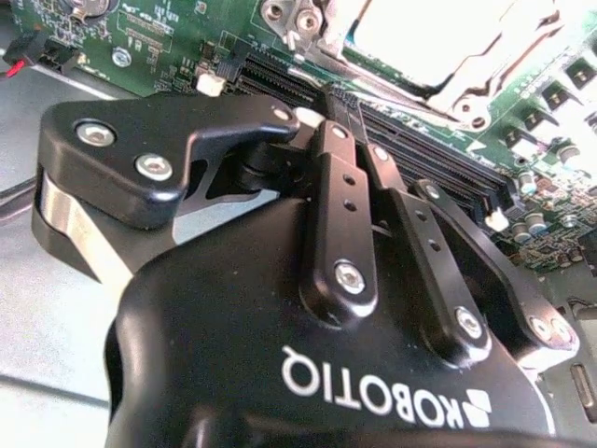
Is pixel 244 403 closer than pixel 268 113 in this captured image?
Yes

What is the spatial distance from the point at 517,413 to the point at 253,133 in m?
0.097

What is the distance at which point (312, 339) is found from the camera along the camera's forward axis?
0.068 meters

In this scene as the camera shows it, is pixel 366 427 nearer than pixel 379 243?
Yes

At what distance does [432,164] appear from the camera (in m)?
0.193

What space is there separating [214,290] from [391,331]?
38 millimetres

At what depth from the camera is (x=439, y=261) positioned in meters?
0.093

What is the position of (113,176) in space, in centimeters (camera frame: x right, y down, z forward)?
(-3.7, -0.8, 7.5)

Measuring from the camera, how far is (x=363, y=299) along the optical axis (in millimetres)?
73

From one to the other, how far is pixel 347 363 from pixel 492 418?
0.108 ft

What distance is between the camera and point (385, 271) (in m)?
0.092

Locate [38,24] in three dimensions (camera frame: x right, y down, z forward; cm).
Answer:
(-11.1, -8.2, 15.6)

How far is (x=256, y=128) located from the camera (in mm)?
114

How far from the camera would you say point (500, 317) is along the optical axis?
0.337 feet

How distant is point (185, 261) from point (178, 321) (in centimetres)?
1.2

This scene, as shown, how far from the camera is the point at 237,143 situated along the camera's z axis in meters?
0.115

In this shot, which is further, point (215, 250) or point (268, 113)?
point (268, 113)
